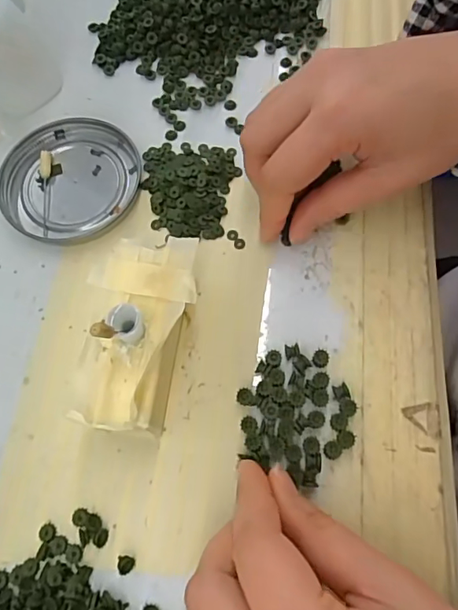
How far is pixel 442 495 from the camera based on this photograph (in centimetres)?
22.5

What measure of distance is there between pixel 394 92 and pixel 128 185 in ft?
0.494

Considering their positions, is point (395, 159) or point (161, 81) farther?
point (161, 81)

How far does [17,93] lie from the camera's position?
0.283 meters

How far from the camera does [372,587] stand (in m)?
0.172

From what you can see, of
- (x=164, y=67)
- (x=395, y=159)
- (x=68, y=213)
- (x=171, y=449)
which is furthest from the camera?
(x=164, y=67)

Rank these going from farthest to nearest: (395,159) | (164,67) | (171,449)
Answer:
(164,67) > (171,449) > (395,159)

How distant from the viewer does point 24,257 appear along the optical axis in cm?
26.6

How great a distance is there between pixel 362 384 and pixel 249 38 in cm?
22.3

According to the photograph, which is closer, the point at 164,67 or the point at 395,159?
the point at 395,159

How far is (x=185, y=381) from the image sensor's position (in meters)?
0.243

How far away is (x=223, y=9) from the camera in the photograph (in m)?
0.299

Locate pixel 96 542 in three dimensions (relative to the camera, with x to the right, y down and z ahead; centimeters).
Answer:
(-5.6, 9.8, 22.1)

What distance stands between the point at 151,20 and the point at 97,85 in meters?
0.055

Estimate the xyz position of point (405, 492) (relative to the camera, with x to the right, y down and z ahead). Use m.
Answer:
(0.075, 0.079, 0.226)

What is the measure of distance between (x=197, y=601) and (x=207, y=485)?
5.8 centimetres

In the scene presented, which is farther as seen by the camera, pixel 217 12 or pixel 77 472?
pixel 217 12

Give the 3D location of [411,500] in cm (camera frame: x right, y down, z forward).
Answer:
(7.7, 8.1, 22.5)

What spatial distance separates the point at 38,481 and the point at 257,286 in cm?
13.6

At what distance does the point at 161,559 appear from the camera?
221 millimetres

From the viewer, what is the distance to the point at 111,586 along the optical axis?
8.57 inches

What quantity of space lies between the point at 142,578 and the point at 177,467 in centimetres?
4.4

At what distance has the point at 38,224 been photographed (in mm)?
270
